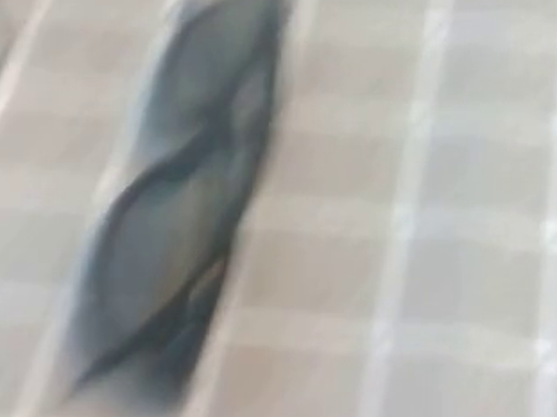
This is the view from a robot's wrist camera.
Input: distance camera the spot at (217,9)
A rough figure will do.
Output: roughly 40 centimetres
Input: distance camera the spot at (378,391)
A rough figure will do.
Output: roughly 31 centimetres
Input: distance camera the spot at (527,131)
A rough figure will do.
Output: roughly 36 centimetres
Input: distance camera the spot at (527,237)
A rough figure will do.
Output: roughly 33 centimetres
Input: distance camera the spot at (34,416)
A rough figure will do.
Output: roughly 31 centimetres
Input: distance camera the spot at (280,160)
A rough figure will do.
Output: roughly 36 centimetres
